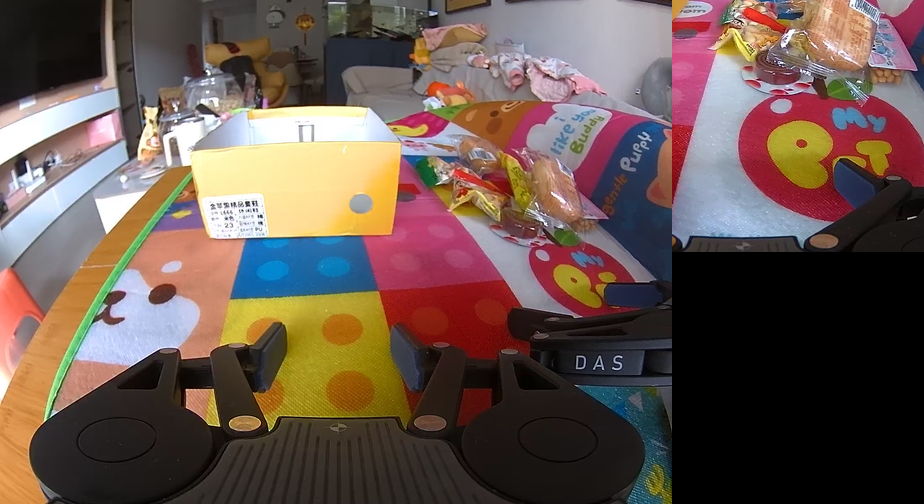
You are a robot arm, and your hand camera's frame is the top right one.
### depth check: point [819, 26] vs point [883, 21], which is farther
point [883, 21]

### depth check: point [689, 137] vs the round red sweet at [776, 71], which is farther
the round red sweet at [776, 71]

### depth check: point [781, 230] vs point [672, 145], which is farther
point [672, 145]

### depth check: point [819, 228] vs point [730, 102], which is farther
point [730, 102]

### Based on this photo, what's the distance between point [819, 228] and the round red sweet at [776, 71]?
about 12.5cm

